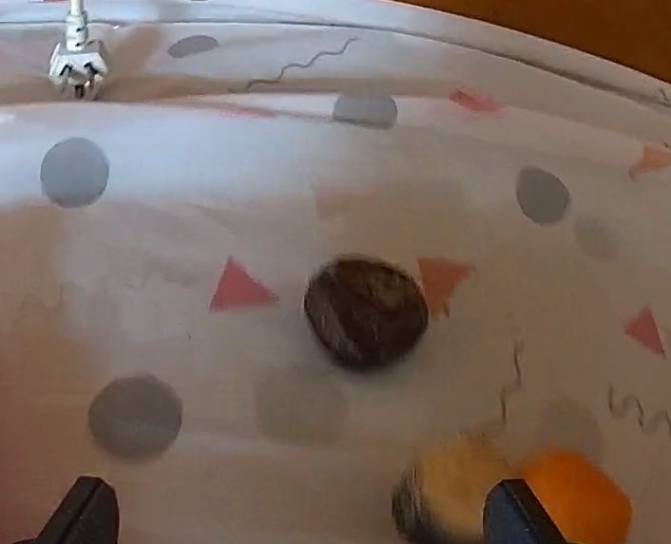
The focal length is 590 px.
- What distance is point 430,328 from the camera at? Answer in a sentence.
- The estimated depth of point 430,328 from the camera is 221 millimeters.
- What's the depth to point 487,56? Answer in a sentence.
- The distance from the camera to point 487,56 is 338 millimeters.
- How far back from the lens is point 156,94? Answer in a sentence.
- From the lens, point 156,94 is about 292 millimeters away.
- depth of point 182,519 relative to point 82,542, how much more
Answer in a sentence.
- The extra depth of point 182,519 over point 82,542 is 70 millimeters.
